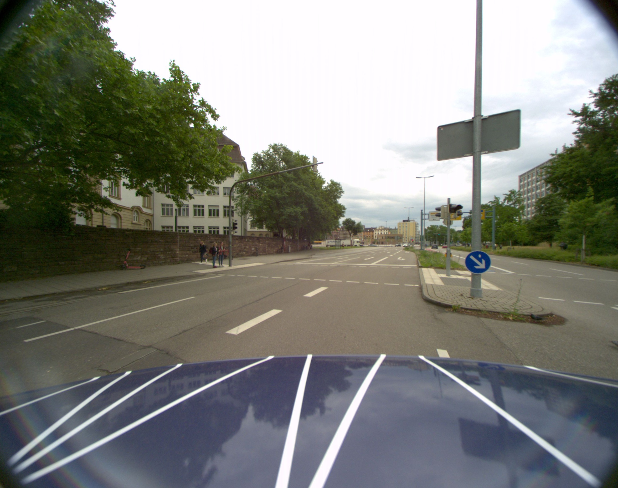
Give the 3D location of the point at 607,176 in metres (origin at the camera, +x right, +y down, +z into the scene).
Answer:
(29.81, -7.01, 21.73)

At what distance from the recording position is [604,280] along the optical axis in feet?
33.0

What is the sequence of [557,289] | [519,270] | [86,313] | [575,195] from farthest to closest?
[575,195], [519,270], [557,289], [86,313]

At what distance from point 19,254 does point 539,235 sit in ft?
216

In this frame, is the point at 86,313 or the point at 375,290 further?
the point at 375,290

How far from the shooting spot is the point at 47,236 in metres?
9.38

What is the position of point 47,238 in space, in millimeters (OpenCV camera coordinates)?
(-11364, -357, 9380)

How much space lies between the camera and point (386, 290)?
7511 millimetres

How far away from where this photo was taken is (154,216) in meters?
33.9

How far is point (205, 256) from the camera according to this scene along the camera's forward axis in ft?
52.1

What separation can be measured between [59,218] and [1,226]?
62.8 inches

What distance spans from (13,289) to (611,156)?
44.6m

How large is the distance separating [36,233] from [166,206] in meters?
28.4

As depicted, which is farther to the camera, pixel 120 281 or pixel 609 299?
pixel 120 281

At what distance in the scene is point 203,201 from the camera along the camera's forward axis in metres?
35.3

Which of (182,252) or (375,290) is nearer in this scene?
(375,290)

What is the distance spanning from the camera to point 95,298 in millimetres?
7124

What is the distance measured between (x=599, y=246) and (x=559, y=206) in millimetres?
26404

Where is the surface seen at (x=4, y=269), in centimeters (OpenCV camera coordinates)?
(-1175, 88, 833)

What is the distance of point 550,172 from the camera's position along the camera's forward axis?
24.9m

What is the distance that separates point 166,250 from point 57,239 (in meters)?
5.20

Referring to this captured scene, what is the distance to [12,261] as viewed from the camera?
8478 mm

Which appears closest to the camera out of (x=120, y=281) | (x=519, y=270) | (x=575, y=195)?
(x=120, y=281)
